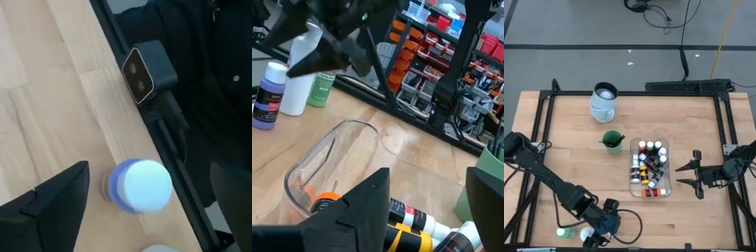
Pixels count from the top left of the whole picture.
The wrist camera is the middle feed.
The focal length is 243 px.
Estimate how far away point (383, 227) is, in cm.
9.1
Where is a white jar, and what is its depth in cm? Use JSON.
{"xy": [295, 97], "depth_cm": 42.6}
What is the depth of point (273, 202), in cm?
26.2
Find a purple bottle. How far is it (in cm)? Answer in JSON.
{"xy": [267, 95], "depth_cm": 34.3}
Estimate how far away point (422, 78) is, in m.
2.380
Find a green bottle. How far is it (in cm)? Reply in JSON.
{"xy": [321, 86], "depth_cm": 49.8}
